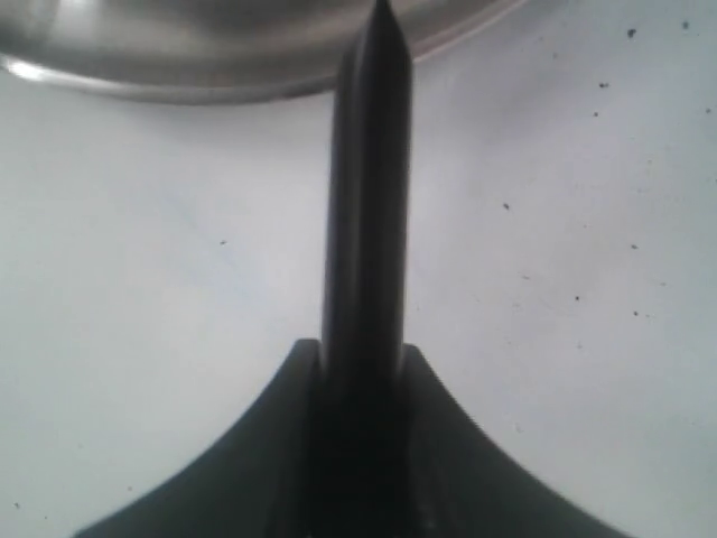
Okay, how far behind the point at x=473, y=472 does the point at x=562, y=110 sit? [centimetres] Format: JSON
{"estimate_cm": 8.0}
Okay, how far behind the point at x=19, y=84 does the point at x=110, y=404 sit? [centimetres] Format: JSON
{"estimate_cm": 3.4}
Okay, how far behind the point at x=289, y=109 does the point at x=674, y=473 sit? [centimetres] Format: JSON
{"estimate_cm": 4.3}
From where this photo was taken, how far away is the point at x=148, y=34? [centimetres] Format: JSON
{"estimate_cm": 13.3}
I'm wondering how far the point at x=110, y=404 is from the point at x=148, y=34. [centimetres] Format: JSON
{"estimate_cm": 11.4}
